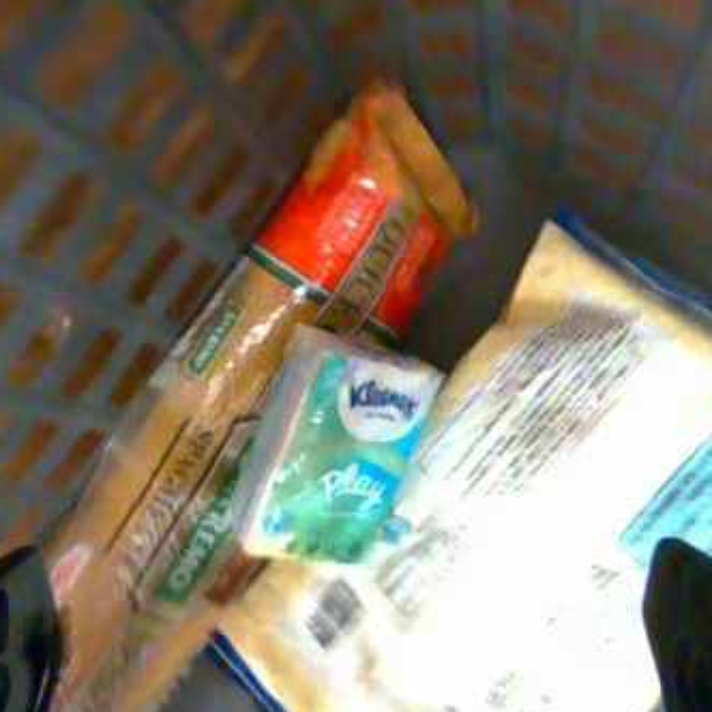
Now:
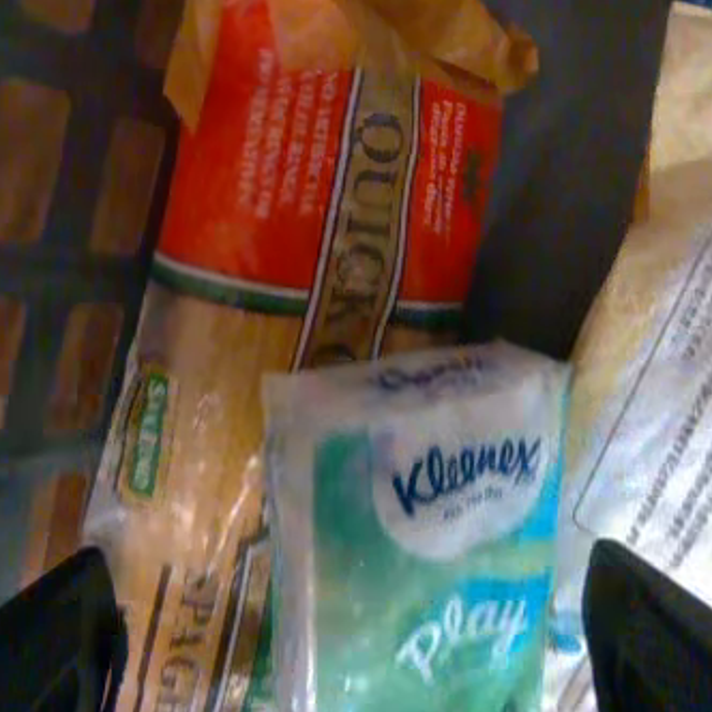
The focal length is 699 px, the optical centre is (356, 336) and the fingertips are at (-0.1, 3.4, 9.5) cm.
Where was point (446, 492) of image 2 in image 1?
[371, 404]
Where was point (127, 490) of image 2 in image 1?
[187, 366]
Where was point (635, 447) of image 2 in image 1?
[462, 430]
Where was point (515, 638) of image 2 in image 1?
[373, 504]
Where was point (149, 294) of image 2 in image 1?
[243, 263]
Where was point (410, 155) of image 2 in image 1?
[401, 246]
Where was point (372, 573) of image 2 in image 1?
[325, 428]
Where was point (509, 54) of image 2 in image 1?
[464, 216]
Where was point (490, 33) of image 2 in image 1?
[458, 201]
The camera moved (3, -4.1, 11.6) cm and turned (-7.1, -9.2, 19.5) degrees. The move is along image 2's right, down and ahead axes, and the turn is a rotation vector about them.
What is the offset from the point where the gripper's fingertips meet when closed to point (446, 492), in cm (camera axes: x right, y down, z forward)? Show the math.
Same point in image 1: (371, 404)
Lens distortion: small
Corrected for the turn = (371, 404) rotated by (7.1, 9.2, -19.5) degrees = (490, 291)
Shift in y = 291 - 492 = -201 px
Pixels from centre = 291 - 336 = -45 px
Depth = (focal length * move down - pixels from centre * move ahead) / shift = (699 * (-4.1) - (-45) * 11.6) / (-201) = (-2865.9 - (-522)) / (-201) = -2343.9 / (-201) = 11.7 cm
Right of the camera = (x - centre x) * depth / focal length = (446 - 356) * 11.7 / 699 = 1.5 cm
Down from the camera = (y - centre y) * depth / focal length = (492 - 336) * 11.7 / 699 = 2.6 cm
Offset = (right, down, depth) - fingertips = (1.5, 2.6, 11.7) - (-0.1, 3.4, 9.5) = (1.6, -0.8, 2.2) cm
Between the fingers? no
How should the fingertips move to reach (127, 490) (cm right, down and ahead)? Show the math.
Same point in image 1: (187, 366)
Lens distortion: small
Corrected for the turn = (187, 366) rotated by (7.1, 9.2, -19.5) degrees = (305, 316)
Shift in x = 305 - 127 = 178 px
Pixels from centre = 305 - 356 = -51 px
Depth = (focal length * move right - pixels from centre * move ahead) / shift = (699 * 3 - (-51) * 11.6) / 178 = (2097 - (-591.6)) / 178 = 2688.6 / 178 = 15.1 cm
Right of the camera = (x - centre x) * depth / focal length = (127 - 356) * 15.1 / 699 = -4.9 cm
Down from the camera = (y - centre y) * depth / focal length = (490 - 336) * 15.1 / 699 = 3.3 cm
Offset = (right, down, depth) - fingertips = (-4.9, 3.3, 15.1) - (-0.1, 3.4, 9.5) = (-4.8, -0.1, 5.6) cm
Between the fingers? no
